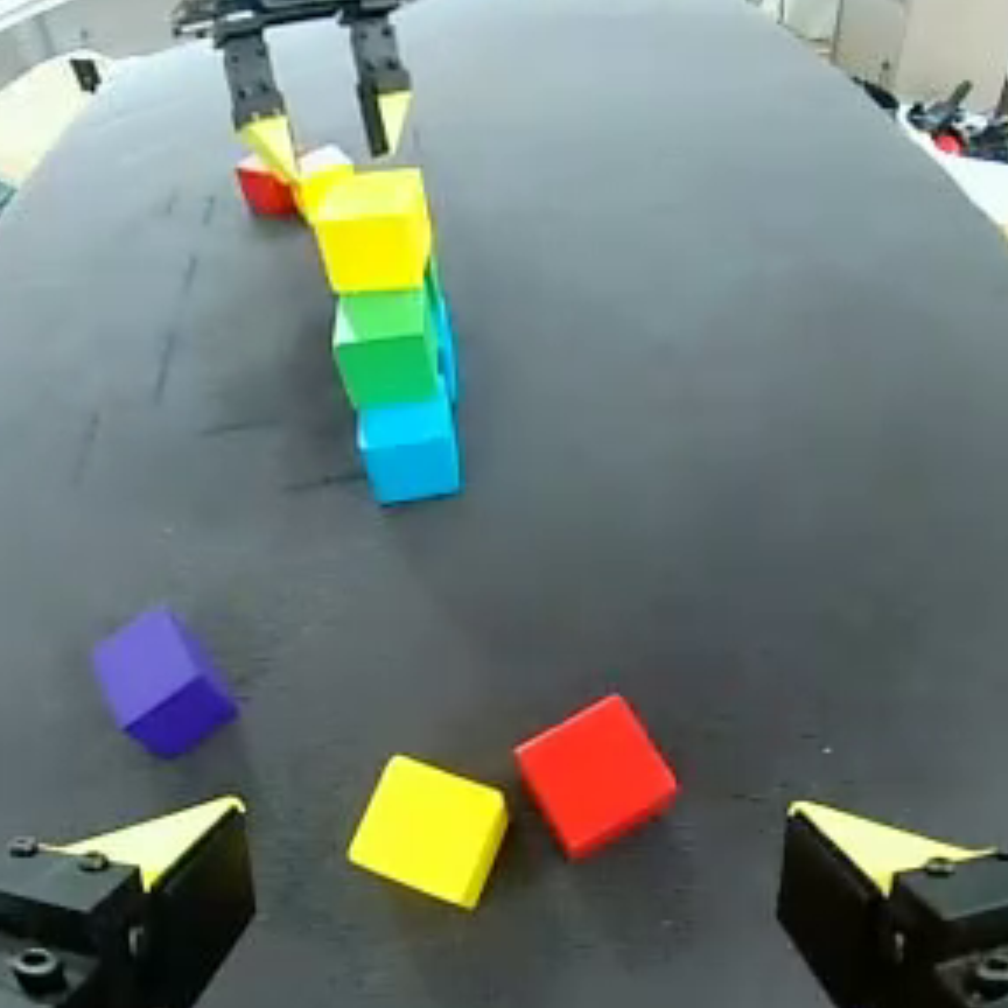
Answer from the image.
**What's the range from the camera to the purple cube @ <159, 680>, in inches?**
7.7 in

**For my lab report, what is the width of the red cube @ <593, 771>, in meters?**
0.033 m

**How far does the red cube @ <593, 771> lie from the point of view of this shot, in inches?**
7.0 in

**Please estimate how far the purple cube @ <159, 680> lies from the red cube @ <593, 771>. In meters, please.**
0.126 m

